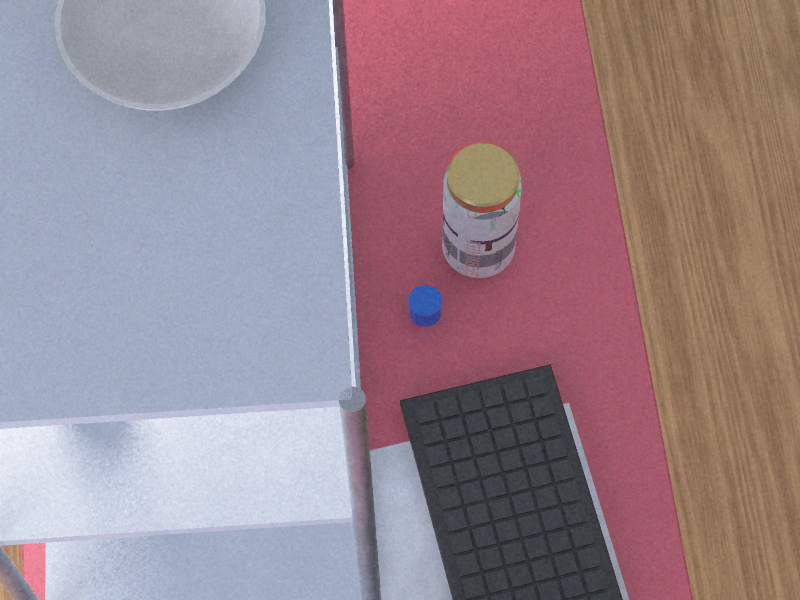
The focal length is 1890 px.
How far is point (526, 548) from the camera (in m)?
1.509
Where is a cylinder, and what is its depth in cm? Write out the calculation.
Location: (425, 305)
Edges: (425, 285), (425, 326)
Size in pixels = 326 - 285 = 41 px
Real size ≈ 3.5 cm
Distance = focal length · real size / size in pixels = 1890 · 3.5 / 41 = 161.3 cm
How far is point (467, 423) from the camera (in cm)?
155.2
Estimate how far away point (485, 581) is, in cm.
150.1
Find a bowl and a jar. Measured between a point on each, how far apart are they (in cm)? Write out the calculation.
Bowl: pixel (158, 47), depth ≈ 101.9 cm
Jar: pixel (481, 209), depth ≈ 150.3 cm
Gap in the image plane ≈ 20.5 cm
Depth gap = 150.3 - 101.9 = 48.4 cm
Total distance = √(gap in the image plane² + depth gap²) = √(20.5² + 48.4²) = 52.6 cm
